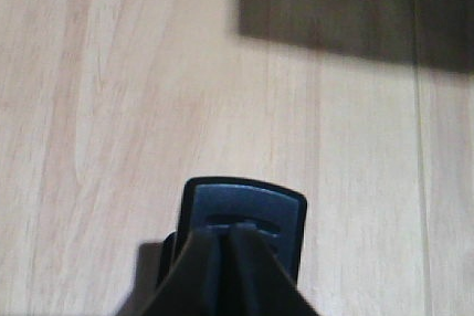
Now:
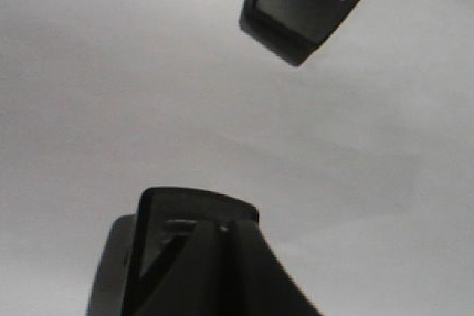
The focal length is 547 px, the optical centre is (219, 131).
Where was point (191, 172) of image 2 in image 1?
[228, 165]
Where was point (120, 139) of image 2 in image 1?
[168, 140]
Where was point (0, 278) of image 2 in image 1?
[77, 255]
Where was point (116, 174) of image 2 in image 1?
[165, 169]
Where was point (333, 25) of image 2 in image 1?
moved
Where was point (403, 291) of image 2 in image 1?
[420, 262]
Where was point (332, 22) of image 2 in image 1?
moved
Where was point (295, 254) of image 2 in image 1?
[319, 232]
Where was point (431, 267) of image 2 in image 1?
[447, 242]
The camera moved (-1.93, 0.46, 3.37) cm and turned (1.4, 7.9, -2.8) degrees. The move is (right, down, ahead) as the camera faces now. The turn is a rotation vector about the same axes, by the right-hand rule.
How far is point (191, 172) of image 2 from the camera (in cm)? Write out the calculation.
Same point in image 1: (228, 165)
Lens distortion: small
With the camera's turn undone = (228, 165) rotated by (-1.4, -7.9, 2.8) degrees = (150, 177)
Shift in x = 150 - 191 = -41 px
Pixels from centre = 150 - 219 = -69 px
Depth = (focal length * move right - pixels from centre * move ahead) / shift = (547 * (-1.93) - (-69) * 3.37) / (-41) = (-1055.71 - (-232.53)) / (-41) = -823.18 / (-41) = 20.1 cm
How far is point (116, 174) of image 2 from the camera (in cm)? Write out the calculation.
Same point in image 1: (165, 169)
Lens distortion: small
With the camera's turn undone = (165, 169) rotated by (-1.4, -7.9, 2.8) degrees = (85, 179)
Shift in x = 85 - 116 = -31 px
Pixels from centre = 85 - 219 = -134 px
Depth = (focal length * move right - pixels from centre * move ahead) / shift = (547 * (-1.93) - (-134) * 3.37) / (-31) = (-1055.71 - (-451.58)) / (-31) = -604.13 / (-31) = 19.5 cm
